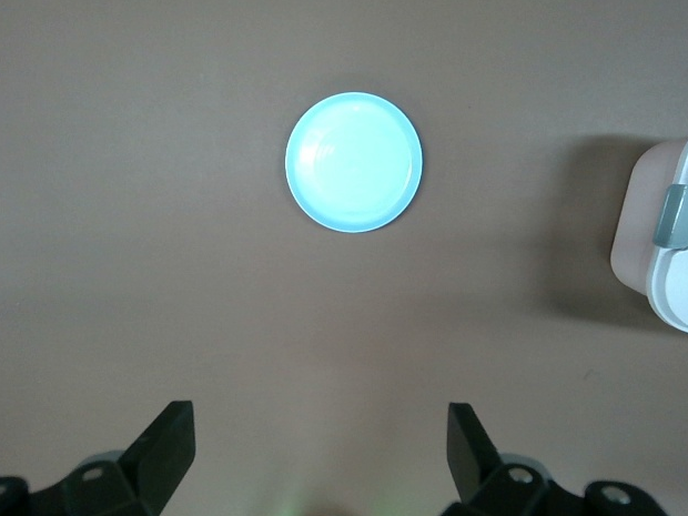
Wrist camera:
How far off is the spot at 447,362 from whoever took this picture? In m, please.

Around 0.633 meters.

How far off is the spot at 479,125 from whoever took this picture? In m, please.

Around 0.575 meters.

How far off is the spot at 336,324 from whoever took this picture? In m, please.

Around 0.637 meters.

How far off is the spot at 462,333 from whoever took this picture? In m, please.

Around 0.624 meters.

